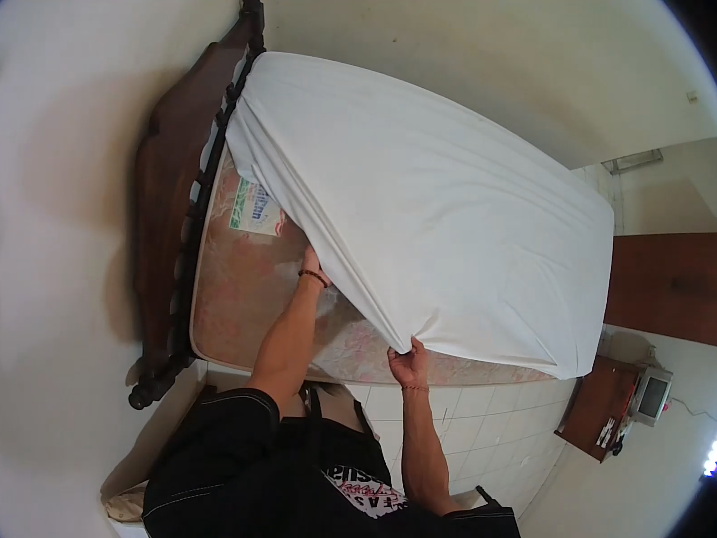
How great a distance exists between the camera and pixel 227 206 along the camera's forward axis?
0.671 meters

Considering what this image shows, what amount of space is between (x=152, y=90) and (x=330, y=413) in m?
0.739

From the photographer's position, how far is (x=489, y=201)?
31.88 inches

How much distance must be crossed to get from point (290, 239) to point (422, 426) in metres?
0.553

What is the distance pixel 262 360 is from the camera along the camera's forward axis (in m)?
0.375

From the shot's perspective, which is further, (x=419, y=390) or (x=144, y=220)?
(x=419, y=390)

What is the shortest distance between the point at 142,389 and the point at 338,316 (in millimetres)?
540

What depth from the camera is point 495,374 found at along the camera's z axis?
901 mm

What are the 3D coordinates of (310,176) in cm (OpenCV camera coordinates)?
(-11.1, -22.1, 63.3)

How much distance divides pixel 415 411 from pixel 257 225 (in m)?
0.581

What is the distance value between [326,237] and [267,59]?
2.132ft

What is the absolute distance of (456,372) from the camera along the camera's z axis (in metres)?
0.867

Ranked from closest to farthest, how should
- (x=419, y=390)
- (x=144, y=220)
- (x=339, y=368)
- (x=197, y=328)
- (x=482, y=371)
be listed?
1. (x=144, y=220)
2. (x=419, y=390)
3. (x=197, y=328)
4. (x=339, y=368)
5. (x=482, y=371)

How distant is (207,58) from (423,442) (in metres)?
0.893

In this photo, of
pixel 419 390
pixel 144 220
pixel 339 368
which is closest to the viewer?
pixel 144 220

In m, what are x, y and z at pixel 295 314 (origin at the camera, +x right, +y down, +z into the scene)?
(-0.109, 0.079, 0.471)

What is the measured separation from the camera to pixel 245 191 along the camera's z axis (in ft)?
2.232

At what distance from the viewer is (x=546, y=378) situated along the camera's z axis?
103.9cm

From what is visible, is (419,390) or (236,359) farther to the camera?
(236,359)

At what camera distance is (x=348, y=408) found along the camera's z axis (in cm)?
63.0

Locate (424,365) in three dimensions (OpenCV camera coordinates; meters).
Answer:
(0.141, 0.202, 0.552)

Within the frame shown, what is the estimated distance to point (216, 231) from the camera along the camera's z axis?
26.17 inches
